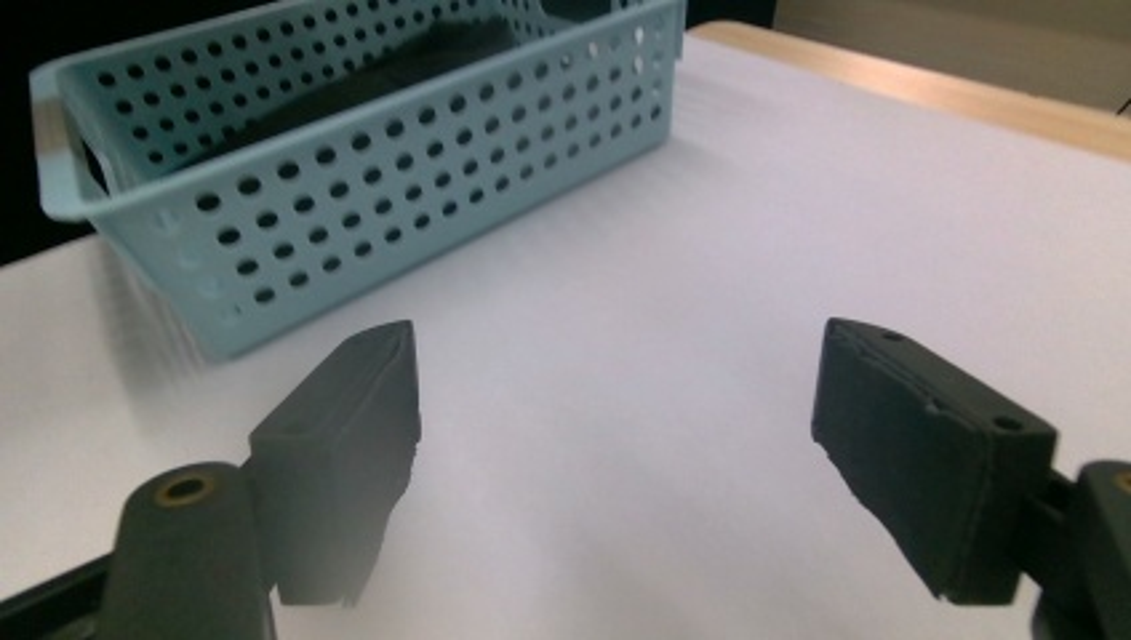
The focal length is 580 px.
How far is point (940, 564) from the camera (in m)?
0.07
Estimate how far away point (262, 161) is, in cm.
20.8
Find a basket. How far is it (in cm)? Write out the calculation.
Position in the image: (401, 172)
Edge pixels: (91, 222), (672, 73)
Size in pixels = √((672 − 91)² + (222 − 73)²) = 600 px
True size ≈ 26.7 cm
Depth = focal length × true size / size in pixels = 580 × 26.7 / 600 = 25.8 cm
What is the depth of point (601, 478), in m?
0.19
